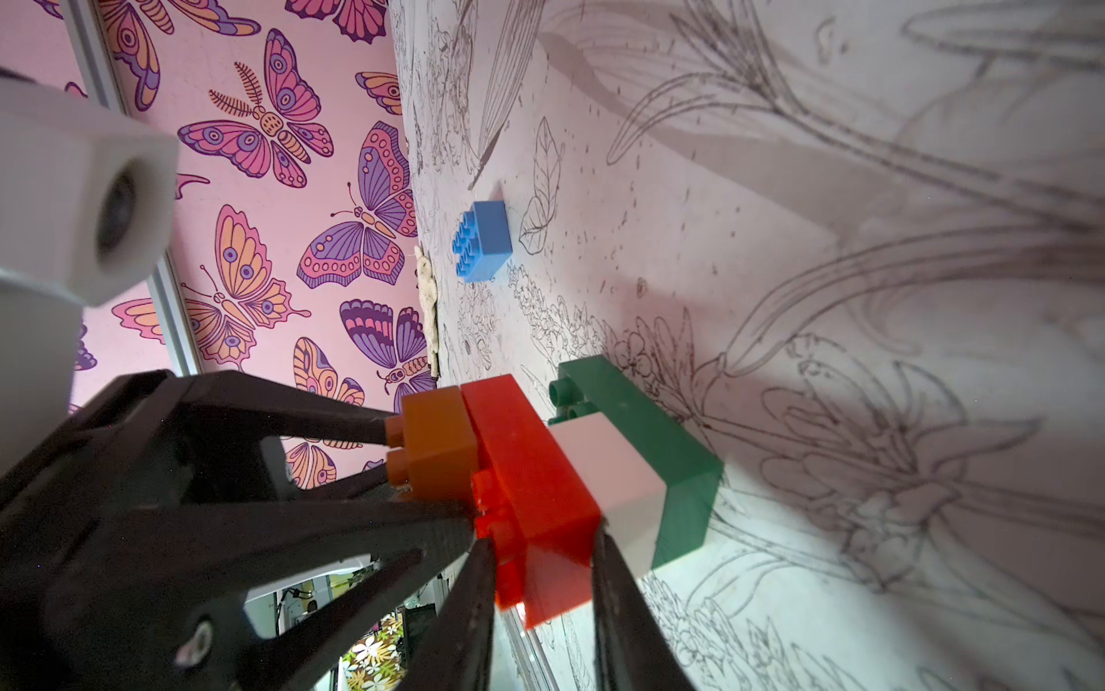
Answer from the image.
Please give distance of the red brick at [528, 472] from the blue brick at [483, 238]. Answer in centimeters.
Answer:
roughly 16.0 cm
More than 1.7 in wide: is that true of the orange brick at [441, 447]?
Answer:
no
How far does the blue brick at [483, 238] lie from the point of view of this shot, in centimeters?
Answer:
roughly 23.0 cm
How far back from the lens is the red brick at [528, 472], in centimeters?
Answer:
roughly 10.0 cm
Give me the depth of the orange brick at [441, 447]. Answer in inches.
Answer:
roughly 4.3 in
